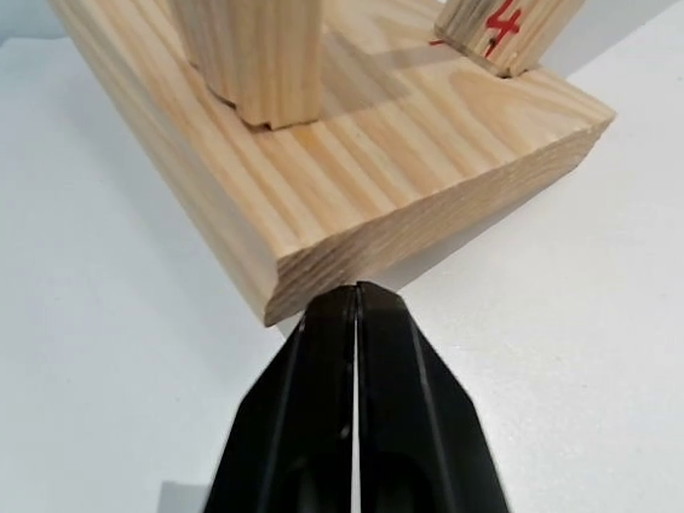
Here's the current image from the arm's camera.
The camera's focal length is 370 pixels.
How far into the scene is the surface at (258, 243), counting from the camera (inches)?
3.1 inches

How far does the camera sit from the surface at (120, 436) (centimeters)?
12.6 centimeters

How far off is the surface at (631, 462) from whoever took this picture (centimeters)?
10.4 centimeters

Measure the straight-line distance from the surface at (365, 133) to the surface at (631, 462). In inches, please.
4.8 inches

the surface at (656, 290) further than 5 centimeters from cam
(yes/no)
yes

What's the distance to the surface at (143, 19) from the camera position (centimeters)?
11.3 centimeters

